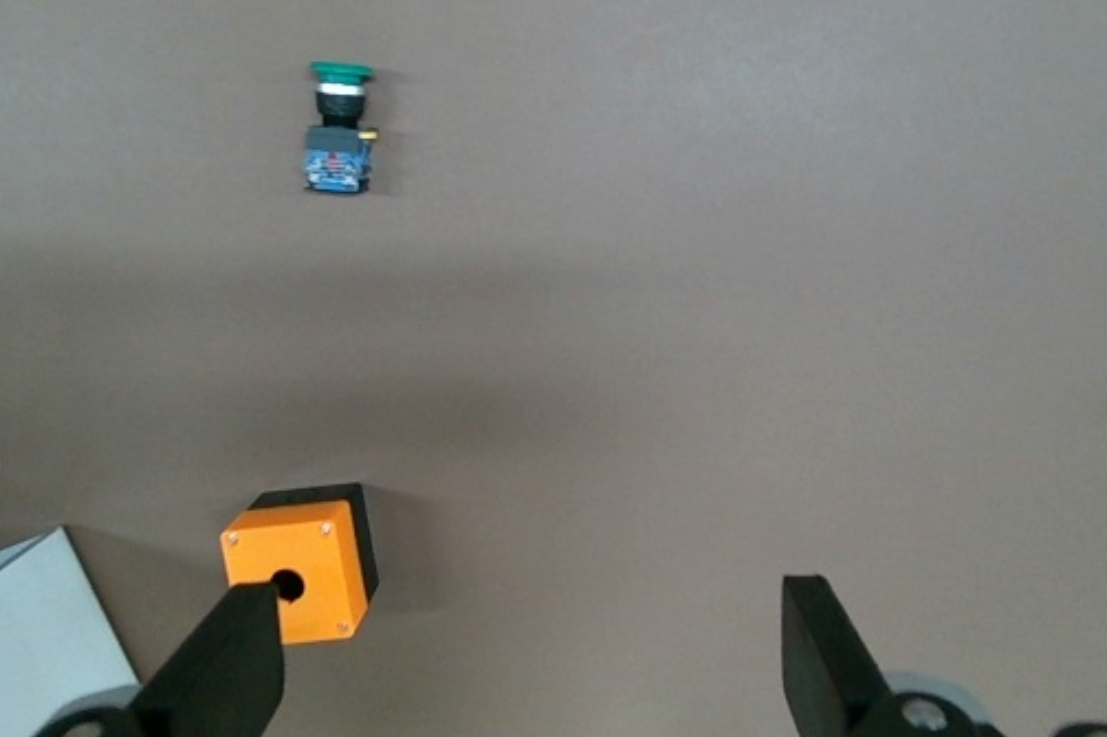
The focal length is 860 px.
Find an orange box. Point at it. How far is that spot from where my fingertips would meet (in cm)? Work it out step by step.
Where the fingertips would meet: pixel (532, 592), depth ~ 16.4 cm
Orange box: pixel (302, 542), depth ~ 51.6 cm
Ahead = object depth - fingertip depth = 51.6 - 16.4 = 35.2 cm
Right of the fingertips ~ -16.3 cm
Down from the fingertips ~ 9.8 cm
Straight-line distance = sqrt(ahead**2 + right**2 + down**2) = sqrt(35.2**2 + (-16.3)**2 + 9.8**2) = 40.0 cm
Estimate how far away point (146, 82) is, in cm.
53.8
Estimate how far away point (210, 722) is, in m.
0.12
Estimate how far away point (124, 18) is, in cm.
53.2
